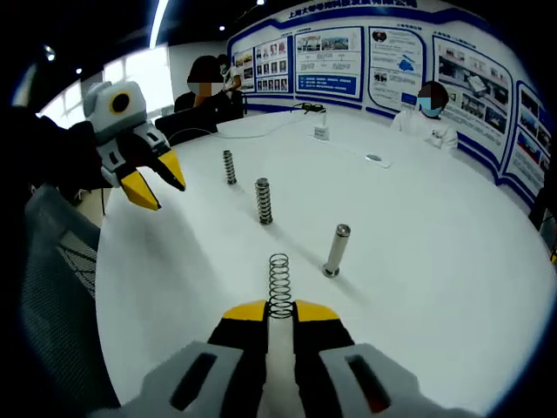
What distance separates the spring at x=279, y=277 from the camera?
A. 81 mm
B. 167 mm
C. 40 mm
B. 167 mm
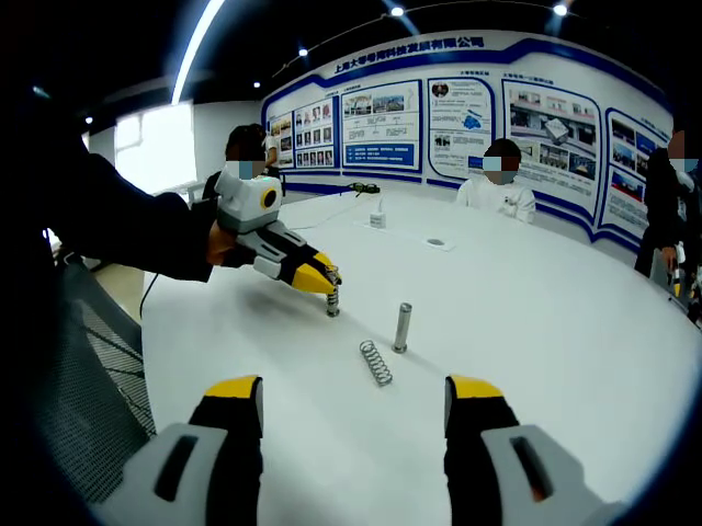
What distance separates the bare metal pin at x=403, y=327 from the camera?
A. 217 mm
B. 407 mm
A. 217 mm
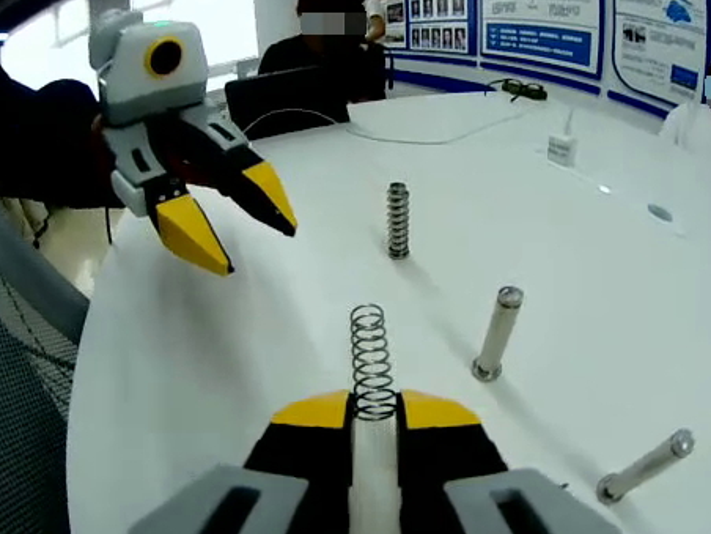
What distance separates the bare pin at x=496, y=334 from the camera?
A. 36 mm
B. 71 mm
C. 281 mm
D. 142 mm
D. 142 mm
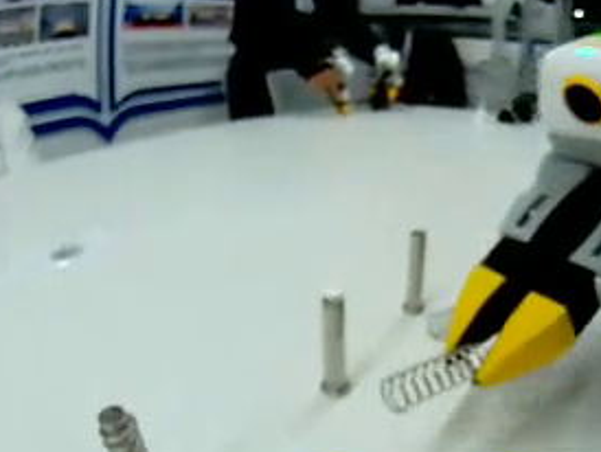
What distance separates the spot at pixel x=371, y=62 from the camera?
A. 1581 mm
B. 3061 mm
A. 1581 mm
